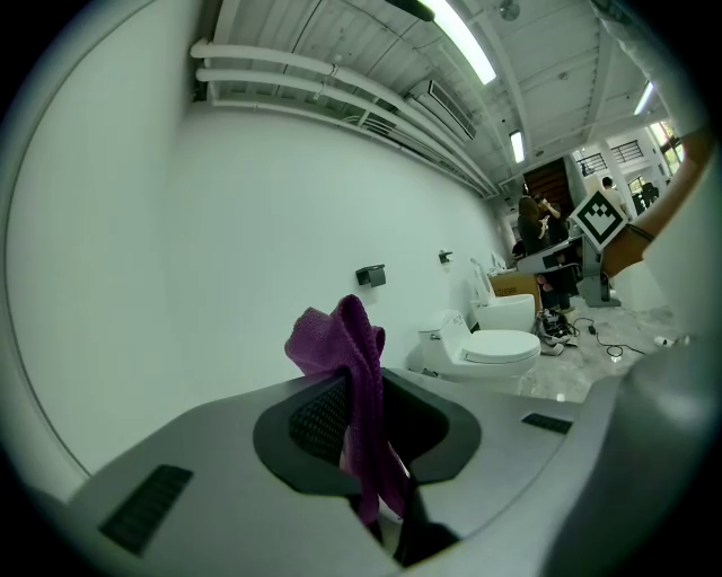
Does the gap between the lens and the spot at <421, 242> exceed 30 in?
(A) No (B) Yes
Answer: (B) Yes
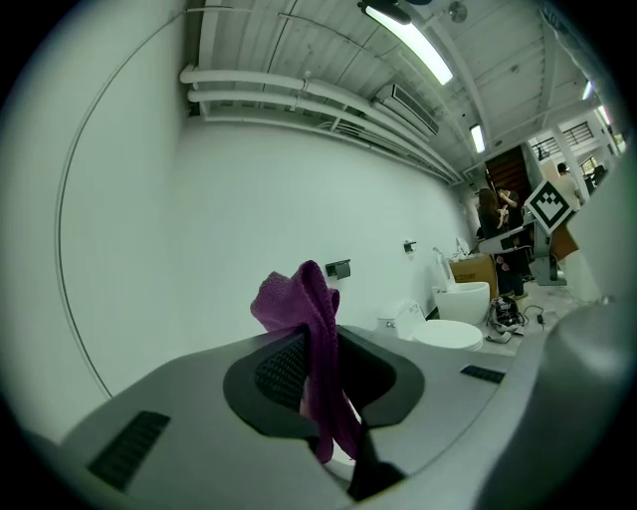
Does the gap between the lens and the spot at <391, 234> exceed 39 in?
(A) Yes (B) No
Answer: (A) Yes
